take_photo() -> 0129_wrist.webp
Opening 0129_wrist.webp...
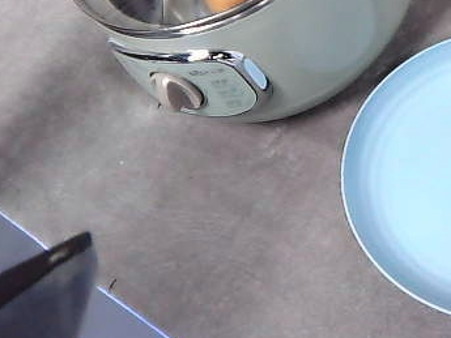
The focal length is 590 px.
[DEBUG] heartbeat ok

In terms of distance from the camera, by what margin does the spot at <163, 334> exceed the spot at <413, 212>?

6.1 cm

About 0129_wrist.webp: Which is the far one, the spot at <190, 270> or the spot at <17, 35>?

the spot at <17, 35>

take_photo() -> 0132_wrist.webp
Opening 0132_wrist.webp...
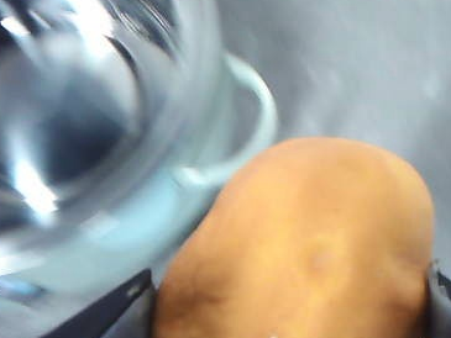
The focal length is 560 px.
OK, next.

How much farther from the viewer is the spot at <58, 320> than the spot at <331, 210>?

27.8 cm

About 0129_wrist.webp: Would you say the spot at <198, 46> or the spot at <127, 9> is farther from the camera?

the spot at <127, 9>

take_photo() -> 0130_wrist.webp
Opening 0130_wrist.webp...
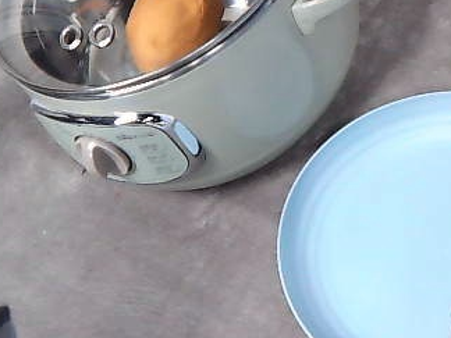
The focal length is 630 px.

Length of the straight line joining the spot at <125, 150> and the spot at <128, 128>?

2.6 cm

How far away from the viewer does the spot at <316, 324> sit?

37.9 cm

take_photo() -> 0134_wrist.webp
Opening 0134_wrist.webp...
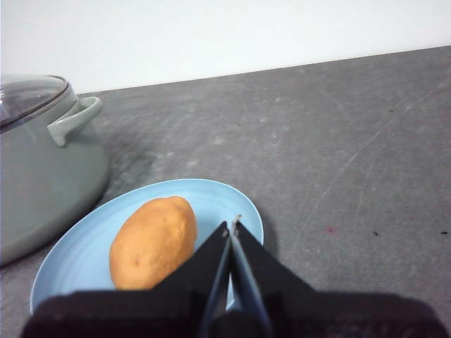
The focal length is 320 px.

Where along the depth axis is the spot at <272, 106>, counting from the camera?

55.3 cm

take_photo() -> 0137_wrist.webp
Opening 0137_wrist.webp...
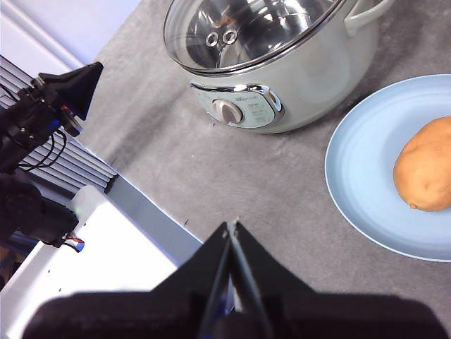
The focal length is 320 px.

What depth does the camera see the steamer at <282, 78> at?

32.7 cm

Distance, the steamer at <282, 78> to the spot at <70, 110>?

30.1 cm

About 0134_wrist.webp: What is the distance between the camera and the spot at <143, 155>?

48.8 cm

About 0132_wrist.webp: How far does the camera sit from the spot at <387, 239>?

11.1 cm

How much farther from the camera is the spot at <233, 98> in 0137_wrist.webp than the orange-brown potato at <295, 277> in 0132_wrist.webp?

25.0 cm

